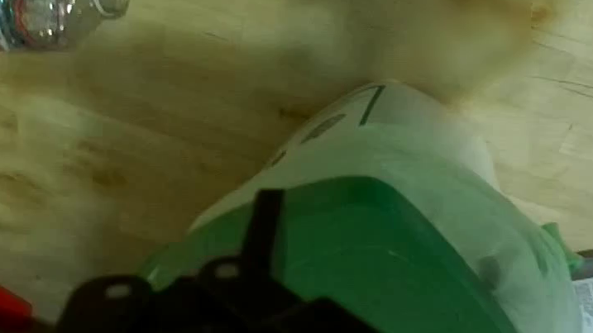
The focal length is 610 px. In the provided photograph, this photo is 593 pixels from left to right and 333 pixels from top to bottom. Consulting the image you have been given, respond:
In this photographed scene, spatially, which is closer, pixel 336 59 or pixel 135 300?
pixel 135 300

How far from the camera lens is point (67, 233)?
575 mm

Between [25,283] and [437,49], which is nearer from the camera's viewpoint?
[437,49]

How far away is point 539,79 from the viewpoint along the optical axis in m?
0.394

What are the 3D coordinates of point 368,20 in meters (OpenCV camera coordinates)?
(0.048, -0.098, 0.399)

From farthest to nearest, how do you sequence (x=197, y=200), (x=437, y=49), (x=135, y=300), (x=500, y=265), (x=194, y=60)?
(x=197, y=200) > (x=194, y=60) > (x=437, y=49) > (x=500, y=265) > (x=135, y=300)

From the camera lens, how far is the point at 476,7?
0.378m

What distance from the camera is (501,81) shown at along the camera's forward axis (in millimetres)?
401

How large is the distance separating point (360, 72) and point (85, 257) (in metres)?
0.331

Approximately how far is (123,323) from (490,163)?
1.141ft

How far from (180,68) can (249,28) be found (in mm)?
65

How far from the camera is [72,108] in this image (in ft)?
1.618

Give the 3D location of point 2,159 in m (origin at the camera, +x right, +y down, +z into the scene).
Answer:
(-0.253, -0.007, 0.542)

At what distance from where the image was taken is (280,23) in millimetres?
414

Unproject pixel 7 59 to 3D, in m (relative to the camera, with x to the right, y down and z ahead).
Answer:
(-0.223, -0.083, 0.482)

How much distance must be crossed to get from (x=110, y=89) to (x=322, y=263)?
0.318 metres

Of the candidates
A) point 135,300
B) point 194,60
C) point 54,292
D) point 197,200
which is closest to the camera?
point 135,300

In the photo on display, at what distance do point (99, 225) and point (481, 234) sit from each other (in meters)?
0.409

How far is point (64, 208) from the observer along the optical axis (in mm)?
558

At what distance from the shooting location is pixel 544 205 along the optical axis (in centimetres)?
44.5

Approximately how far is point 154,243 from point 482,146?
30.5 cm

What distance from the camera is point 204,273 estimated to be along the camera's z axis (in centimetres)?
11.6
